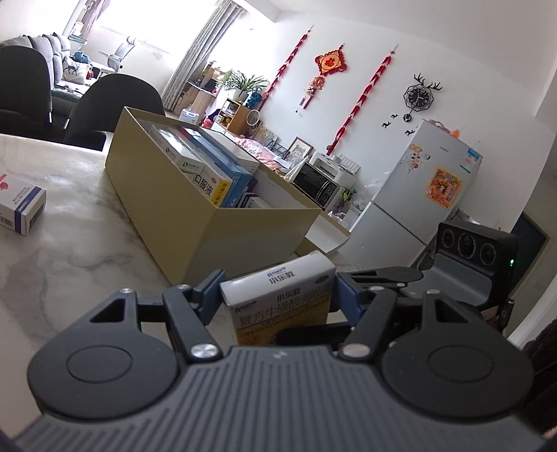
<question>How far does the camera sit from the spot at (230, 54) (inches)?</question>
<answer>154.1 inches, roughly.</answer>
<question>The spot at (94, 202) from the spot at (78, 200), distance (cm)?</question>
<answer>About 2.5 centimeters.</answer>
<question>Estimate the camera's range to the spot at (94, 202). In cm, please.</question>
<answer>Looks like 28.5 centimeters.</answer>
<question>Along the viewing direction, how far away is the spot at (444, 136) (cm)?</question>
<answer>It's about 139.9 centimeters away.</answer>
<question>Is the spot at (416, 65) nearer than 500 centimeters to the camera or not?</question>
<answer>yes</answer>
